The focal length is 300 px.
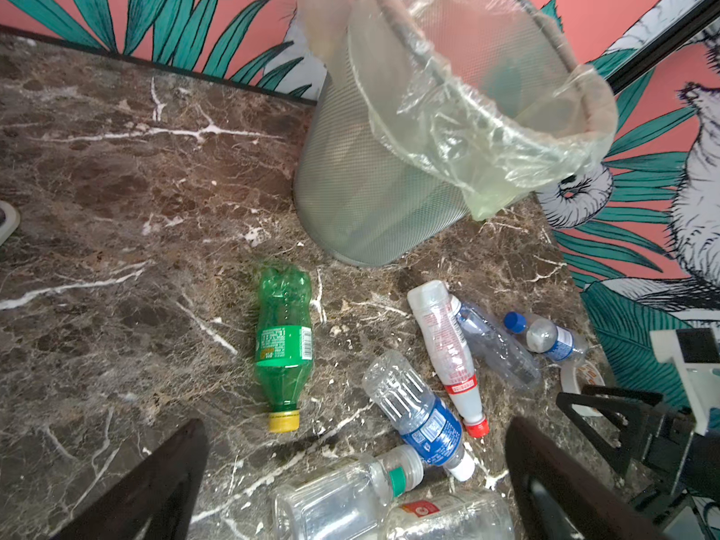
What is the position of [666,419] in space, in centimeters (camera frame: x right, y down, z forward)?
(28.7, 13.1, 29.5)

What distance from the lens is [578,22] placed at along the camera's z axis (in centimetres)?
55.1

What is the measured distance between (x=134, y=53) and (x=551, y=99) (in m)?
0.559

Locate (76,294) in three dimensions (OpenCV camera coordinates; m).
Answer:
(-0.281, 0.023, 0.295)

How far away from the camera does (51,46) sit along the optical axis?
36.2 cm

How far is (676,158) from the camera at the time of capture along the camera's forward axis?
0.612 meters

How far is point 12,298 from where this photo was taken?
0.272 metres

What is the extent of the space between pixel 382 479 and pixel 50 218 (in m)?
0.426

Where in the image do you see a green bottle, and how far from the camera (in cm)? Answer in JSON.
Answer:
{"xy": [283, 336], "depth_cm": 31.2}

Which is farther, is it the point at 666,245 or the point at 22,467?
the point at 666,245

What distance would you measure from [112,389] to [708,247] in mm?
942

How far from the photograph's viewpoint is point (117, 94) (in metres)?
0.379

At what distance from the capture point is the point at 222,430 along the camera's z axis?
12.27 inches

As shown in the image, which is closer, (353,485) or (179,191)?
(353,485)

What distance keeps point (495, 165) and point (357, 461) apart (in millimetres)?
289

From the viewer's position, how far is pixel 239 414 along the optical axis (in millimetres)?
323

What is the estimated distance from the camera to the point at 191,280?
0.347m

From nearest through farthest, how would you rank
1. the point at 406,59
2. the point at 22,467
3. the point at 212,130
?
1. the point at 406,59
2. the point at 22,467
3. the point at 212,130
